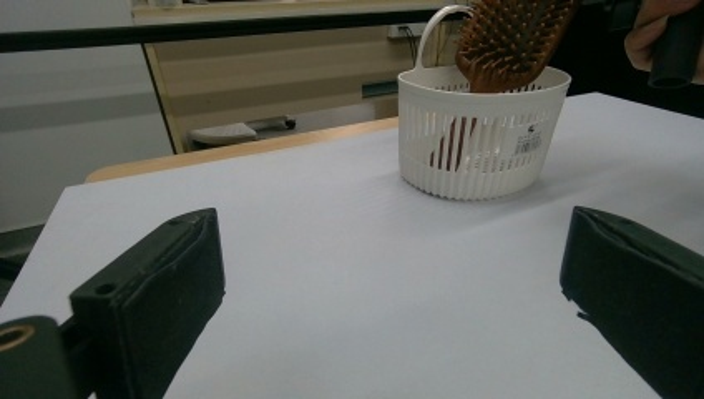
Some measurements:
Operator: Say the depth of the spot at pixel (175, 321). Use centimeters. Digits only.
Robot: 6.9
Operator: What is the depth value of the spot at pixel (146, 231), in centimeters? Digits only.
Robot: 30.0
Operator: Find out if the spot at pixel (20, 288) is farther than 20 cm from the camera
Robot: yes
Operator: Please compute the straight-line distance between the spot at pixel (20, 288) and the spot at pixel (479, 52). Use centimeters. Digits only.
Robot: 39.7
